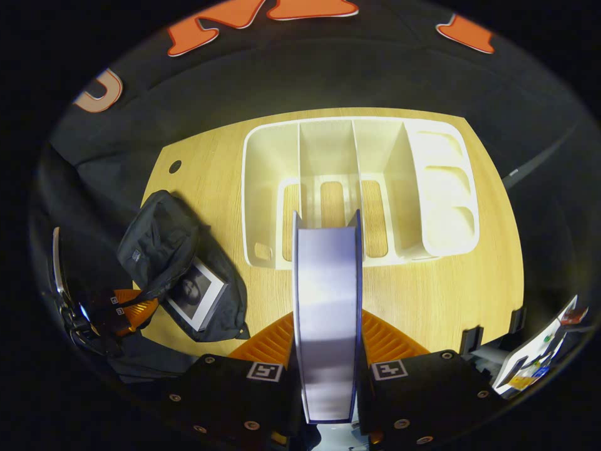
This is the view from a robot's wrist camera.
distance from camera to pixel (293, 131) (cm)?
27.8
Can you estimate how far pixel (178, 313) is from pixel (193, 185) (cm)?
38.0
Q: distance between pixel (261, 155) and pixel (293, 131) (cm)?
7.5
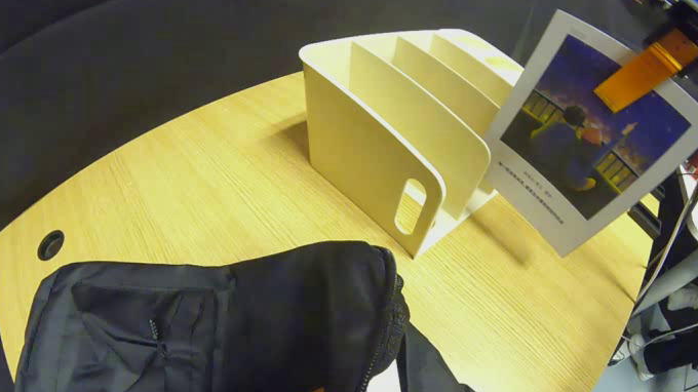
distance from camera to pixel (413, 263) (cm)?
36.4
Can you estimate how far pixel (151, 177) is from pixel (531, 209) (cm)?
50.4
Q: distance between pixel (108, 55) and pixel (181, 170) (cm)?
24.2
